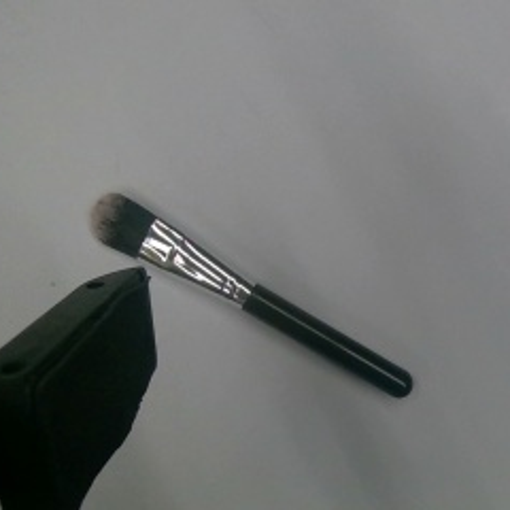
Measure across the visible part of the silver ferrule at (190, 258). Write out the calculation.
Actual span ≈ 4.4 cm
Edges: (147, 237), (250, 289)
Span in pixels = √((250 - 147)² + (289 - 237)²) = 115 px
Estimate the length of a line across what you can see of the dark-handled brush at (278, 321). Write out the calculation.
Actual span ≈ 14.0 cm
Edges: (94, 207), (399, 396)
Span in pixels = √((399 - 94)² + (396 - 207)²) = 359 px
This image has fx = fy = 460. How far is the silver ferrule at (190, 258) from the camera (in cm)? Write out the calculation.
Distance from the camera = focal length · actual span / span in pixels = 460 · 4.4 / 115 = 17.6 cm
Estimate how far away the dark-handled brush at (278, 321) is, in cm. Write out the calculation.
Distance from the camera = focal length · actual span / span in pixels = 460 · 14.0 / 359 = 17.9 cm
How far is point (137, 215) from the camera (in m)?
0.175
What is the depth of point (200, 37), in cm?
19.3
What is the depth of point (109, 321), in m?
0.067
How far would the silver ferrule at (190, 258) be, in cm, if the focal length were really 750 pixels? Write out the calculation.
Distance from the camera = focal length · actual span / span in pixels = 750 · 4.4 / 115 = 28.7 cm
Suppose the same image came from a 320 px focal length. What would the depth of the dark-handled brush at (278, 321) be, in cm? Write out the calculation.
Distance from the camera = focal length · actual span / span in pixels = 320 · 14.0 / 359 = 12.5 cm
